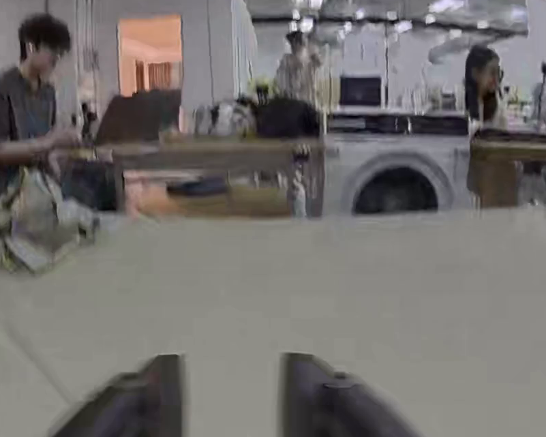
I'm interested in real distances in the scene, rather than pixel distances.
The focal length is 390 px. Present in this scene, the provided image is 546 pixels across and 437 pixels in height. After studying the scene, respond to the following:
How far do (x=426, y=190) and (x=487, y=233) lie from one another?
1.944 feet

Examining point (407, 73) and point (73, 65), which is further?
point (407, 73)

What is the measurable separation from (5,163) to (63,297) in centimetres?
113.2

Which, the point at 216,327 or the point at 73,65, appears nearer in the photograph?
the point at 216,327

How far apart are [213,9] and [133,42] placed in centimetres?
144.9

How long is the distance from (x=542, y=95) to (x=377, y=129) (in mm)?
4694

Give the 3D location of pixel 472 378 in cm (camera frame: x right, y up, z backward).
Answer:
(23.9, -19.0, -40.3)

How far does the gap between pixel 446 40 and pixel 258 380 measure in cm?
889.6

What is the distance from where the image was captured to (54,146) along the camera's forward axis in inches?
52.74

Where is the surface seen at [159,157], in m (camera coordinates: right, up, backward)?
(-0.436, 0.232, -1.433)

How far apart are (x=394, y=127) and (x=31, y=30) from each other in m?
1.533

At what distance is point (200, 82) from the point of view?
596.0cm

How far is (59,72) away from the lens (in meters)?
5.073

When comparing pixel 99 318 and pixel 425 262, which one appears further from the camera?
pixel 425 262

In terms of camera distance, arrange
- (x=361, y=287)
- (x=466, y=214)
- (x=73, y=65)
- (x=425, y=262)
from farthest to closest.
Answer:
(x=73, y=65) → (x=466, y=214) → (x=425, y=262) → (x=361, y=287)

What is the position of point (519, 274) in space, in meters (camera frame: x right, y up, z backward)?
(0.472, -0.113, -0.653)

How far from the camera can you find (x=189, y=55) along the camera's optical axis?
580.6 cm

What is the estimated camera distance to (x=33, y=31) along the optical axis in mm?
1294

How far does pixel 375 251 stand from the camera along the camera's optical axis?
80.9 cm

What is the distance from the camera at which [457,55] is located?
7.392 meters

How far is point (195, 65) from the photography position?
5861 mm

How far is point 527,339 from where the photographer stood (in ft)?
1.506

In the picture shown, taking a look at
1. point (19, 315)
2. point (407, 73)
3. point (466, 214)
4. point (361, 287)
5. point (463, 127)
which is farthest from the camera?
point (407, 73)
